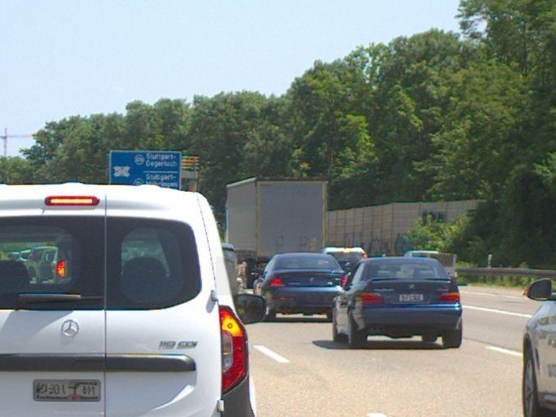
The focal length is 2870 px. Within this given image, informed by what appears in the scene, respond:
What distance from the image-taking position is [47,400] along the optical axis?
13127 mm

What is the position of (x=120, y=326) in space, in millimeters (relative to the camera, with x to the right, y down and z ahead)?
(-723, 535, 13120)

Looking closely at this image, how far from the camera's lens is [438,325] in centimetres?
4195

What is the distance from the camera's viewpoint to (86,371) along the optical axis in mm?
13088

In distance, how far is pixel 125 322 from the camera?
13.1 meters

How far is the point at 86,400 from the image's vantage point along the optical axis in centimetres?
1312

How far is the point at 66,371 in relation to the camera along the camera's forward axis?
13045 mm

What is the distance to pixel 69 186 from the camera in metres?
13.6

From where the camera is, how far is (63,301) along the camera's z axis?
1308 cm

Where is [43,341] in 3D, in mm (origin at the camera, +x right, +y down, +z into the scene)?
(-1069, 600, 13072)

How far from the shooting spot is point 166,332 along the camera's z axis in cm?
1311
